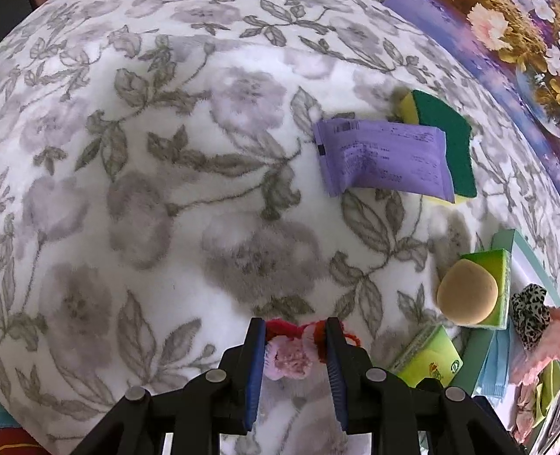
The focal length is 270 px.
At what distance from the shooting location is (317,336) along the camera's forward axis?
110 millimetres

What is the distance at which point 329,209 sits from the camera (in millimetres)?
180

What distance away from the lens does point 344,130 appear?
168 mm

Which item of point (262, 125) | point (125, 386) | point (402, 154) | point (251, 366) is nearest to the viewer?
point (251, 366)

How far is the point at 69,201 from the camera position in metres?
0.140

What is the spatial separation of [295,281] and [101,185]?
144mm

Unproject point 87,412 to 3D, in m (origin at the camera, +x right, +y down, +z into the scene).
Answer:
(-0.132, 0.117, 0.110)

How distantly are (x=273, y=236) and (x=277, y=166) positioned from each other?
0.049 meters

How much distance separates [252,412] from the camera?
65 millimetres

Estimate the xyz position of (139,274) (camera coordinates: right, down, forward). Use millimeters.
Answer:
(-84, 26, 143)

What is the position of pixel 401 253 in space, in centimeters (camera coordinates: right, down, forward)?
(9.1, 1.8, 18.6)

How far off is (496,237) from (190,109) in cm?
30.8

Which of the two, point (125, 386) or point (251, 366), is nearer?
point (251, 366)

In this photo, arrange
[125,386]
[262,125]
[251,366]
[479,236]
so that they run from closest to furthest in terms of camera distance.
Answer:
[251,366] < [125,386] < [262,125] < [479,236]

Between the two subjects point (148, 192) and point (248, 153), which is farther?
point (248, 153)

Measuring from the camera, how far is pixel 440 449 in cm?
4.4

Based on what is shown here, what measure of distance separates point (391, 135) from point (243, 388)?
0.560 feet

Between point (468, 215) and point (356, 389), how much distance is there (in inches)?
8.96

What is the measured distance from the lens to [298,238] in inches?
6.70

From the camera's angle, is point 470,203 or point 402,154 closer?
point 402,154

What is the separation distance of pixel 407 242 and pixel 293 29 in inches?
9.39

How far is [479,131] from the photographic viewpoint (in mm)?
240

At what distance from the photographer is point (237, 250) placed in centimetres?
16.0
